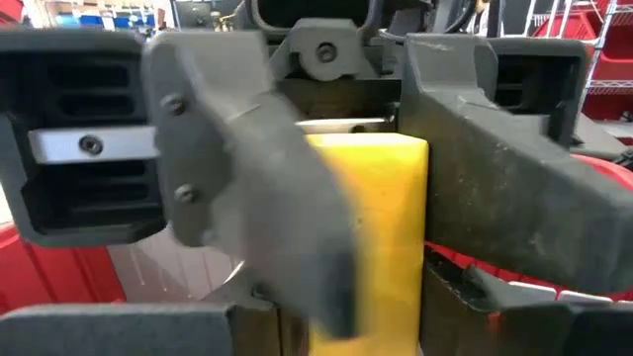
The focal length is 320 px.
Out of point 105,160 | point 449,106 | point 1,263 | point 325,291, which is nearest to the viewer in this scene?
point 325,291

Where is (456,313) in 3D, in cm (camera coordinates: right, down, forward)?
(2.7, 2.6, 6.2)

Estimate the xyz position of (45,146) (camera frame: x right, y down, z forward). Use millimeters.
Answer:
(-79, -10, 91)

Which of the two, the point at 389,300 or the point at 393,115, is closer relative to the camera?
the point at 389,300

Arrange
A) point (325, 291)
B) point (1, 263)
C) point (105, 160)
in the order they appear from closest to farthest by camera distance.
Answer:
point (325, 291)
point (105, 160)
point (1, 263)

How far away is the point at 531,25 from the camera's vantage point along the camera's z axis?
89.98 inches

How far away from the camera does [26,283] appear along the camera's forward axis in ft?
0.912

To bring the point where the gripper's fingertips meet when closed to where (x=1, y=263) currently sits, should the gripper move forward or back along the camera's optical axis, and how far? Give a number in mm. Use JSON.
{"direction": "forward", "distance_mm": 153}

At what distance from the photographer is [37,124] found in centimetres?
9.0

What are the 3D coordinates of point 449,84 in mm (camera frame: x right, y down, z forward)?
(36, -27, 88)

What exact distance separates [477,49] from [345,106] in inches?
1.82

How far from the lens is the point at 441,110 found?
3.02 inches

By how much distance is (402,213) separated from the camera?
0.079 metres

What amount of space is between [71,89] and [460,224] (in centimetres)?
11.0

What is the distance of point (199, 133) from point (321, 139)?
31 millimetres

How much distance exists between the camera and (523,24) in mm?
2372

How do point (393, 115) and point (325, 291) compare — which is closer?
point (325, 291)

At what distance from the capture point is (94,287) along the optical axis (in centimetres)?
33.8

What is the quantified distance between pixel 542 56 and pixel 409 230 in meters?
0.086

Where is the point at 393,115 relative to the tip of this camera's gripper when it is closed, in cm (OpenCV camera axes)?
(1.6, -4.2, 0.4)

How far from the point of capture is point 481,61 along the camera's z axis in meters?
0.099

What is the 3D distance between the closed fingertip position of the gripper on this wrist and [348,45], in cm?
6.9

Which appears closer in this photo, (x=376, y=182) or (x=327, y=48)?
(x=376, y=182)

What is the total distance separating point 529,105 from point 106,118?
15.3 centimetres

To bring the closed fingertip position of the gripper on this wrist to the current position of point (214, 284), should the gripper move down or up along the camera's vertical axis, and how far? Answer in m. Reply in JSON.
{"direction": "down", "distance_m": 0.083}

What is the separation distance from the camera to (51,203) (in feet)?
0.327

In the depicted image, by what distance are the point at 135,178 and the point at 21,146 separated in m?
0.029
